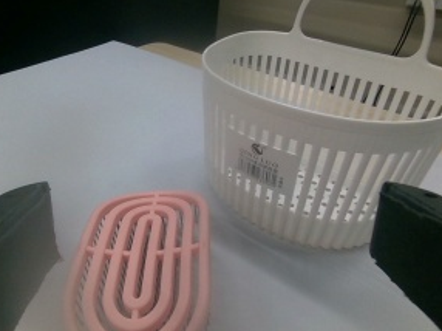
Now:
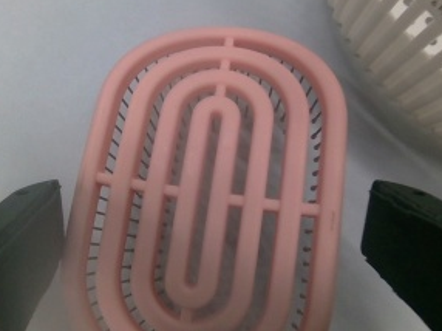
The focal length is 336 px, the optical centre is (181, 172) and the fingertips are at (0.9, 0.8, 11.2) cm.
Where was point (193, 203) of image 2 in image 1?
[138, 258]
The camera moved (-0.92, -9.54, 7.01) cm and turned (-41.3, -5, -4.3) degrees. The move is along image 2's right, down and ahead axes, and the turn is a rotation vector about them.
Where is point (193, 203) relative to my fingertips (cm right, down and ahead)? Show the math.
Same point in image 1: (138, 258)
Lens distortion: small
Corrected for the turn = (138, 258) rotated by (41.3, 5, 4.3) degrees = (170, -1)
Parallax in y = -1 - 203 = -204 px
Pixels from centre = -1 - 172 = -173 px
Depth = (focal length · move down - pixels from centre · move ahead) / parallax = (336 · (-9.54) - (-173) · 7.01) / (-204) = (-3205.44 - (-1212.73)) / (-204) = -1992.71 / (-204) = 9.8 cm
Right of the camera = (x - centre x) · depth / focal length = (193 - 181) · 9.8 / 336 = 0.4 cm
Down from the camera = (y - centre y) · depth / focal length = (203 - 172) · 9.8 / 336 = 0.9 cm
Offset = (right, down, depth) - fingertips = (0.4, 0.9, 9.8) - (0.9, 0.8, 11.2) = (-0.5, 0.1, -1.4) cm
If I closed now, would that point be between the fingertips? yes
